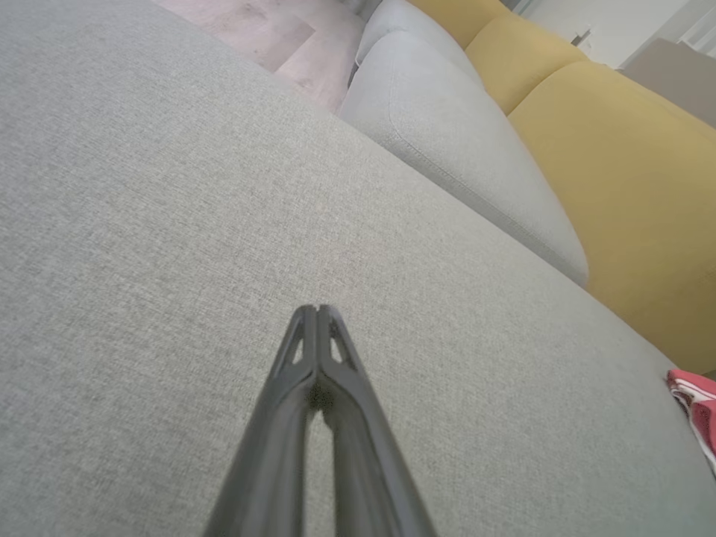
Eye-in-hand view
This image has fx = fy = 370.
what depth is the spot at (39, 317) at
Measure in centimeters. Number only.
11.7
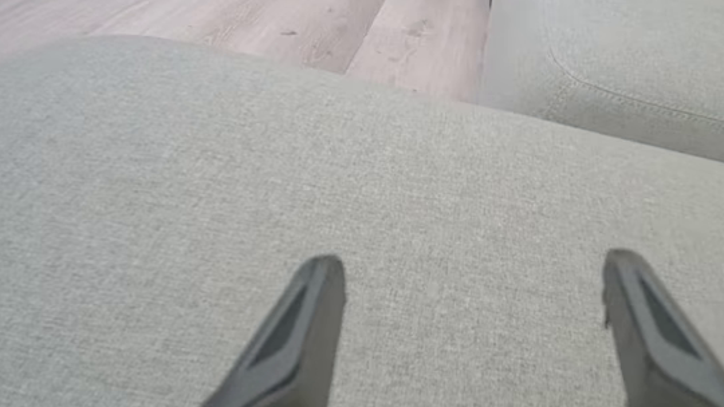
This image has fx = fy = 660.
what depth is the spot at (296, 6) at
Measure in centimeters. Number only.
160.5
